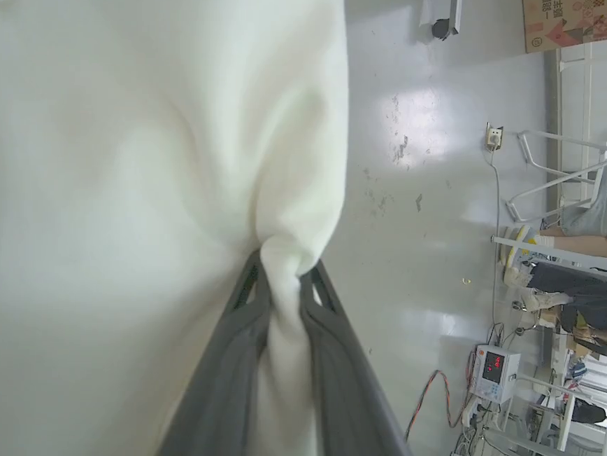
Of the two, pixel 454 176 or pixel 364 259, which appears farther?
pixel 454 176

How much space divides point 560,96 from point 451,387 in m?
2.190

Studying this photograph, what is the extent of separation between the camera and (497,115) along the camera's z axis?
1662 mm

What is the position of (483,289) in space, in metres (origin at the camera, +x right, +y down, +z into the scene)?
(0.868, 0.300, 1.750)

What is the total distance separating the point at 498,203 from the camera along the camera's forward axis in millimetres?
1790

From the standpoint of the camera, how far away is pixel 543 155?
7.706 ft

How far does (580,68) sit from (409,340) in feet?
7.807

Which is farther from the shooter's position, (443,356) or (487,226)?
(487,226)

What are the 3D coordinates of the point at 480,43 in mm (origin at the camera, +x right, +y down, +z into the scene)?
(708, -740, 1435)

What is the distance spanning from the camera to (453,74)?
1277 millimetres

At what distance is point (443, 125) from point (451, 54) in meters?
0.255

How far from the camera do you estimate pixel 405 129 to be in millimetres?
1063

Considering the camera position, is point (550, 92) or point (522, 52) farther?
point (550, 92)

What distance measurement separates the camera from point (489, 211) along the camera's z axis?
169.0 centimetres

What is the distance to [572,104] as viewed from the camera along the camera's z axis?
8.192ft

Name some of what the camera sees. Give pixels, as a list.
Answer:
- white shirt [103, 185]

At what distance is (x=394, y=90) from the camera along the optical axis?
0.997 meters

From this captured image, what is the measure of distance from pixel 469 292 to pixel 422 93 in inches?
36.76
